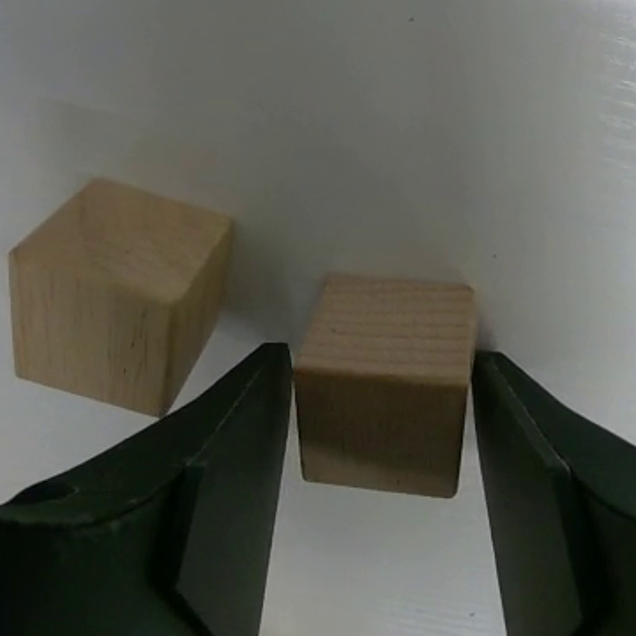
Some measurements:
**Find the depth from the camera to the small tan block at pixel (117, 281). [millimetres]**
Maybe 115 mm.

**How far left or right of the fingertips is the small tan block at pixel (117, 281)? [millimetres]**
Best guess: 43 mm to the left.

